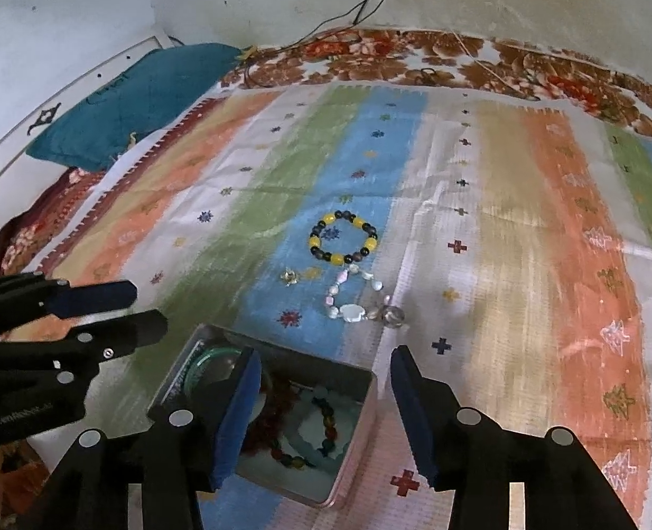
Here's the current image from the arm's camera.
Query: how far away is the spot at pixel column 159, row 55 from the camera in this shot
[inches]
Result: The camera is 33.5 inches from the spot at pixel column 159, row 55.
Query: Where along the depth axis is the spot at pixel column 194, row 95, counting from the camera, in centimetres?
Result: I'd estimate 79.5 centimetres.
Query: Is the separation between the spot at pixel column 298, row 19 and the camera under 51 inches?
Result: yes
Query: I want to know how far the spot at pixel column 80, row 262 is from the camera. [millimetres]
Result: I'd estimate 428 millimetres.
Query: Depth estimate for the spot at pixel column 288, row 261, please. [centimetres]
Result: It's roughly 35.5 centimetres from the lens.
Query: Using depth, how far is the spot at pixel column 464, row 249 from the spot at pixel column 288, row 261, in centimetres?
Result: ~18.9 centimetres
